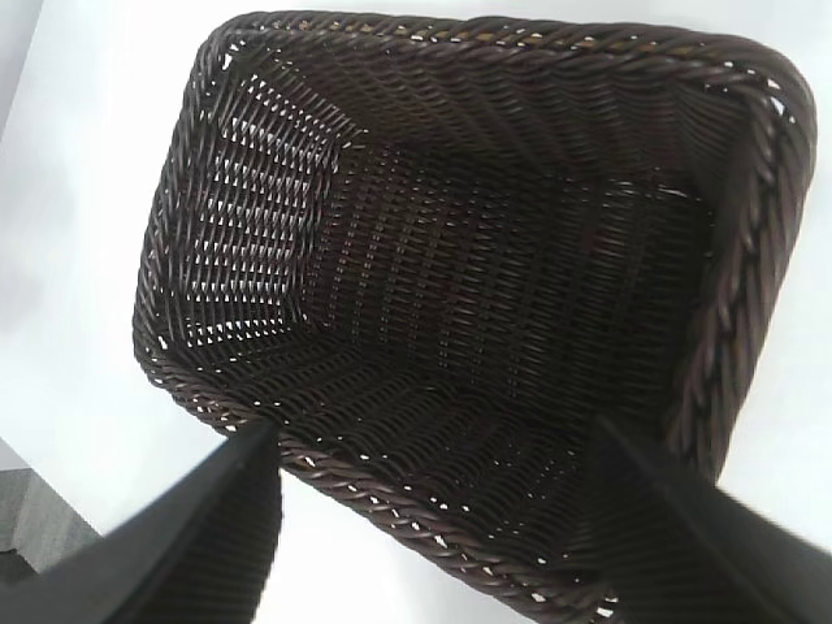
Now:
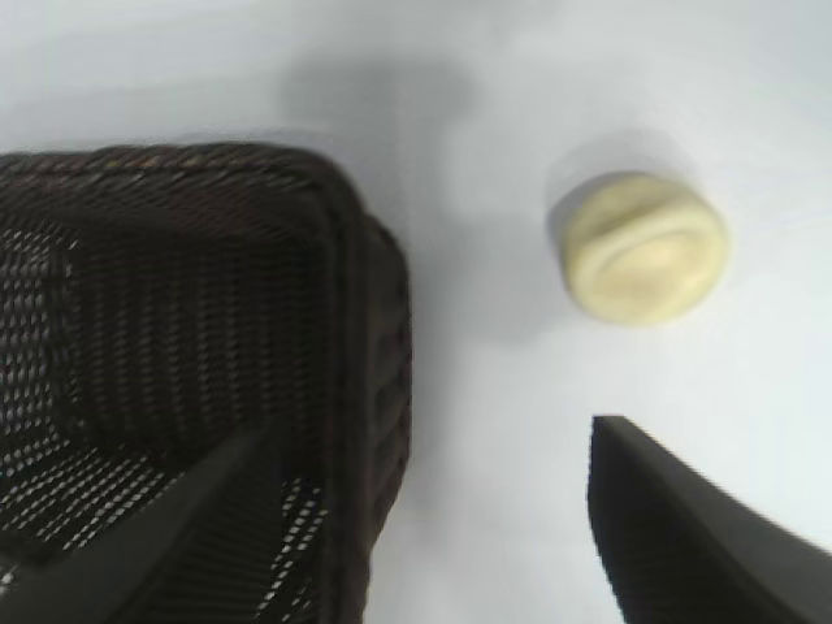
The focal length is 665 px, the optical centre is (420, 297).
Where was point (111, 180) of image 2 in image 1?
[482, 50]
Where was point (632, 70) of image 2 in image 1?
out of view
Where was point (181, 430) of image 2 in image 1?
[406, 348]
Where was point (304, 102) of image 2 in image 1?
hidden
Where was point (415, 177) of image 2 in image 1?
hidden
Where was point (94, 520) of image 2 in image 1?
[319, 403]
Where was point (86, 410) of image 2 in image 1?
[315, 303]
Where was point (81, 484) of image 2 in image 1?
[304, 368]
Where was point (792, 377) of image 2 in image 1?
out of view
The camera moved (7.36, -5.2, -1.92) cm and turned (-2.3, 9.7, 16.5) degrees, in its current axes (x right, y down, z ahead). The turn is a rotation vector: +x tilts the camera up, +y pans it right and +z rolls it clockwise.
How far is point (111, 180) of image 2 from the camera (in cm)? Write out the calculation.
In image 1: (482, 50)
Lens distortion: small
Corrected for the turn = (482, 50) rotated by (2.3, -9.7, -16.5) degrees = (292, 26)
Disparity in x = 292 − 111 = 181 px
Pixels from centre = 292 − 420 = -128 px
Depth = (focal length × move right − pixels from centre × move ahead) / disparity = (665 × 7.36 − (-128) × (-1.92)) / 181 = (4894.4 − 245.76) / 181 = 4648.64 / 181 = 25.7 cm
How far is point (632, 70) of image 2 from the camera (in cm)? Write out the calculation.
In image 1: out of view, so can't triangulate
Depth by eye ≈ 29.8 cm
